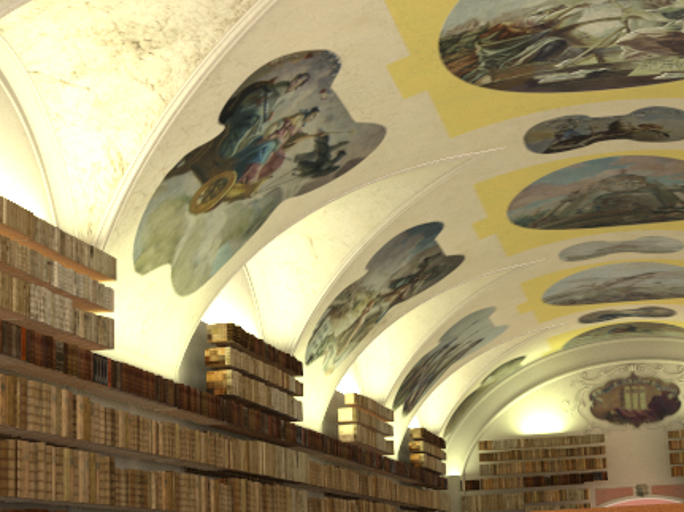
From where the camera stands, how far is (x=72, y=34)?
13.1 m

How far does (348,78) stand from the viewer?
608 inches

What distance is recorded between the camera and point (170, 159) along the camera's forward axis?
14495 millimetres

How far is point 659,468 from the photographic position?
123ft

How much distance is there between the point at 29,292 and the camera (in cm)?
1204

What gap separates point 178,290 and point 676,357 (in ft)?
78.8

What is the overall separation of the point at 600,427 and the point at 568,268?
10697 millimetres

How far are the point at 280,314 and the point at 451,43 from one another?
24.3ft

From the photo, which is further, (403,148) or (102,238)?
(403,148)

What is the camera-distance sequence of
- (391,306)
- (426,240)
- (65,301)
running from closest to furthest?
(65,301), (426,240), (391,306)

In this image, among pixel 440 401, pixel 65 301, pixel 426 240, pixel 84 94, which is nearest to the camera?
pixel 65 301

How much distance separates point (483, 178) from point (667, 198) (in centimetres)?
416

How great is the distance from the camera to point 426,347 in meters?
29.4

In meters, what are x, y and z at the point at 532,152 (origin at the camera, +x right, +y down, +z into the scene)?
(2.74, -1.48, 20.15)

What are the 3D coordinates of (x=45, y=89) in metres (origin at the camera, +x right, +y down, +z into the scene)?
(-2.84, -1.60, 13.68)

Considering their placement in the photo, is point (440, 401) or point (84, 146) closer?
point (84, 146)

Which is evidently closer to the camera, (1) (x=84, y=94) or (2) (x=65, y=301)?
(2) (x=65, y=301)

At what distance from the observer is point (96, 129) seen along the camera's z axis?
1397cm

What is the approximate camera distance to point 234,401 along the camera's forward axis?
17.8 m

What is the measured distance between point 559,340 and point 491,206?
15143 millimetres

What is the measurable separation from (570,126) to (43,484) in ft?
32.4

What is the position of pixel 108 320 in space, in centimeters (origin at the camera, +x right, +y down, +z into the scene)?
(-226, 63, 1378)

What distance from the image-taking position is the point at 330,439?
2318cm
